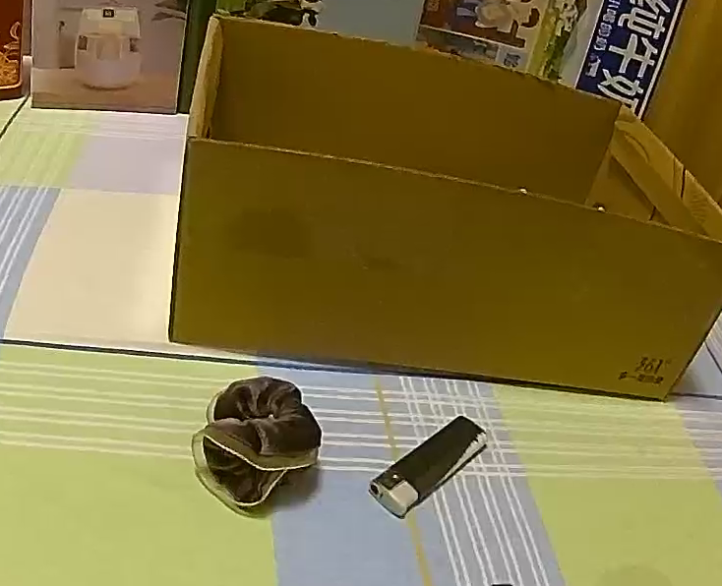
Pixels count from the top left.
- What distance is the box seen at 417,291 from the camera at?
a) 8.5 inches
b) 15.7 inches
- b)
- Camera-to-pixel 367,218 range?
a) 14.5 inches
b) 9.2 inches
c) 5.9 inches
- a)
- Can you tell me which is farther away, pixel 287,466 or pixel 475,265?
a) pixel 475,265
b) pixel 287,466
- a)
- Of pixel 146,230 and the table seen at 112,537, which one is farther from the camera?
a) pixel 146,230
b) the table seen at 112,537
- a)
